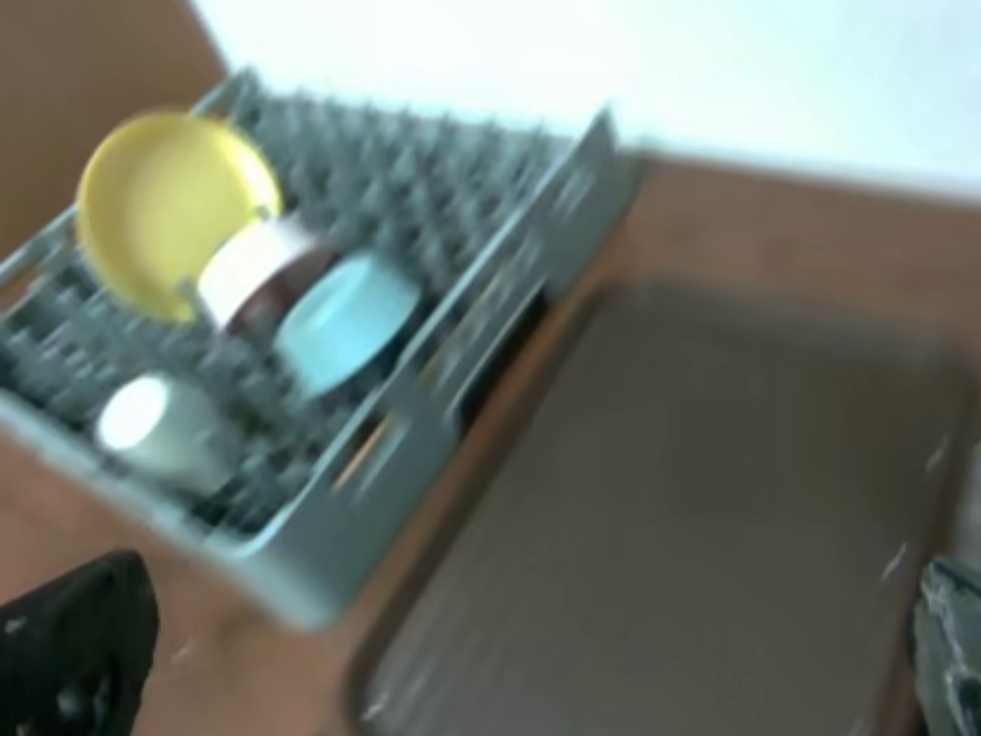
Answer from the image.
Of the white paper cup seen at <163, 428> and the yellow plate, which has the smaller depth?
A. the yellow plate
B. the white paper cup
B.
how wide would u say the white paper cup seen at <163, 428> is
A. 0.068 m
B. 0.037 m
A.
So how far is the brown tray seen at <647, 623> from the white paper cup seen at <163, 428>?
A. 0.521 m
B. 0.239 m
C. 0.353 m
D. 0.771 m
C.
